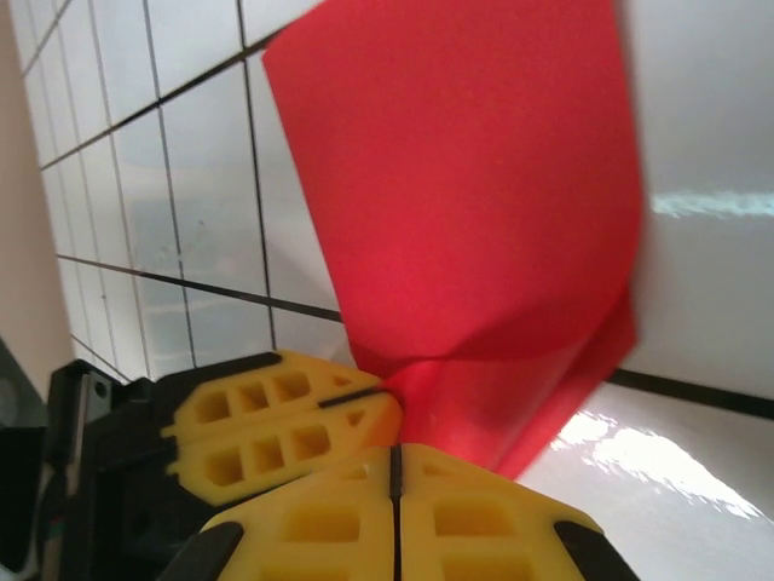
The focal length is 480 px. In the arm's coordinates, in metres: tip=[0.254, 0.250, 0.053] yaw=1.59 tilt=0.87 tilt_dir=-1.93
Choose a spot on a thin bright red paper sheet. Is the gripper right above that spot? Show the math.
Thin bright red paper sheet: at (461, 130)
Going straight down, the gripper lands at: (507, 415)
Gap right in the image ~ -0.017 m
Gap up in the image ~ 0.070 m
Image right, in the arm's axes = (cos(yaw), sin(yaw)) = (cos(1.59), sin(1.59)) = (-0.019, 1.000)
Image up, in the arm's axes = (-sin(yaw), cos(yaw)) = (-1.000, -0.019)
Move = gap right * image right + gap up * image up = -0.017 * (-0.019, 1.000) + 0.070 * (-1.000, -0.019) = (-0.070, -0.018) m
Goal = tip + move = (0.254, 0.250) + (-0.070, -0.018) = (0.184, 0.232) m
Distance to move = sqrt((-0.070)**2 + (-0.018)**2) = 0.072 m
Lined up (within 0.02 m)? 0.072 >= 0.02, so no
